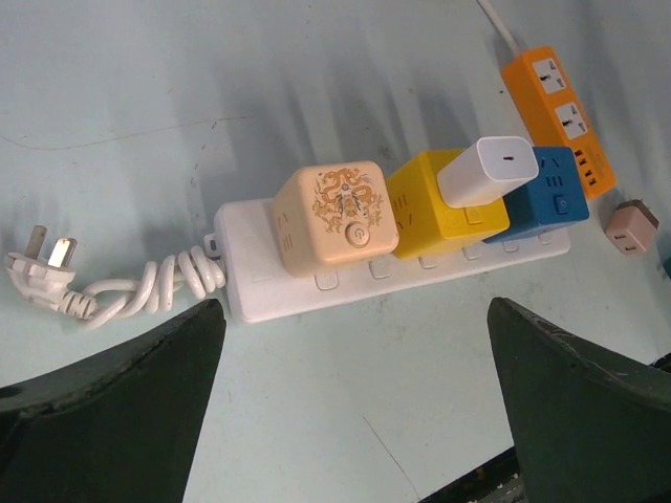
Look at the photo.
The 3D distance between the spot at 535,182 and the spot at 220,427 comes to 26.9 cm.
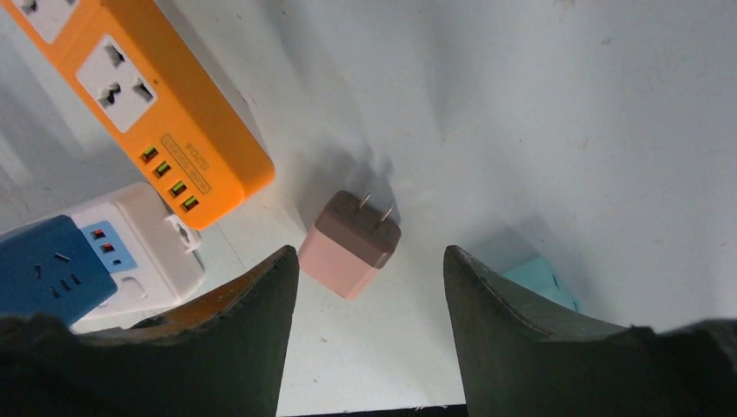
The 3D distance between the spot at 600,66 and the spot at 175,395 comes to 17.5 cm.
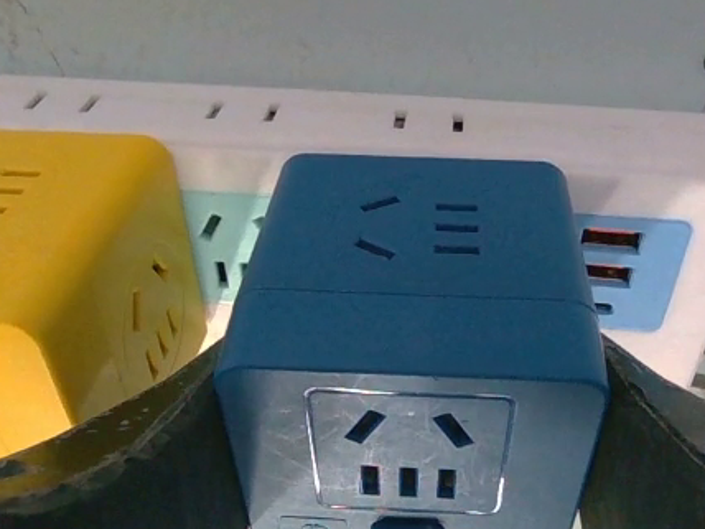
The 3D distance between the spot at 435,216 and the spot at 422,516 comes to 5.1 cm.
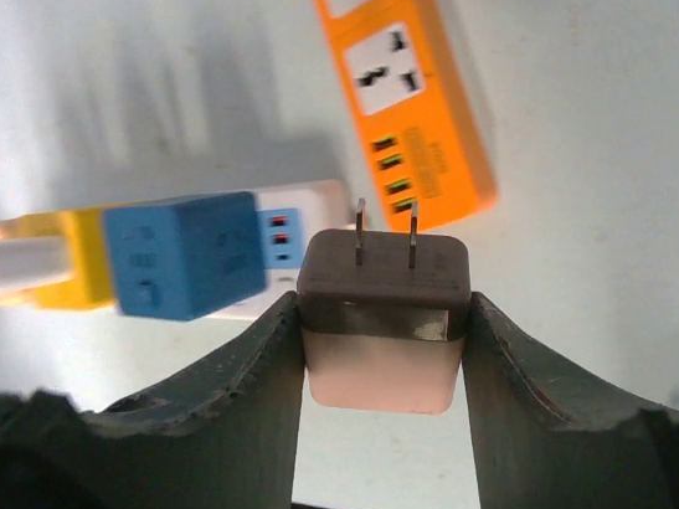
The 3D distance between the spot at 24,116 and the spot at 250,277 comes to 31.4 cm.
